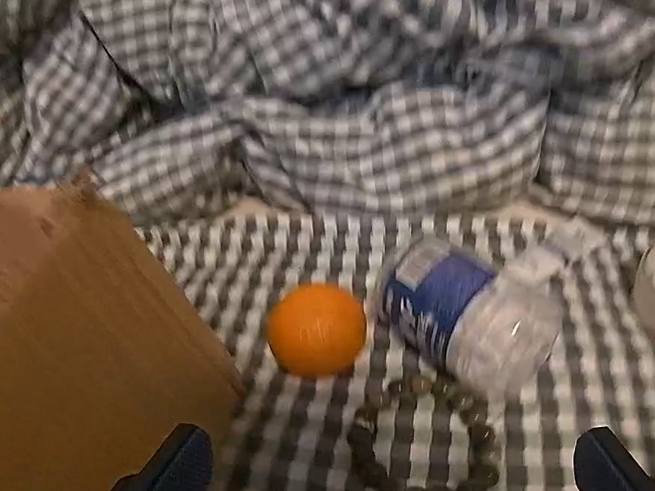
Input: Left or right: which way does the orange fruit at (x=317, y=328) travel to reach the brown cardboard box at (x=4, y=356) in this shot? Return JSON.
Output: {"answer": "left"}
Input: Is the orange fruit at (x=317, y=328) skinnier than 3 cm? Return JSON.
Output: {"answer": false}
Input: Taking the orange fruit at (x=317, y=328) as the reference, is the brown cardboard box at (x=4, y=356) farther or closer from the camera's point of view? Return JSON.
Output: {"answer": "closer"}
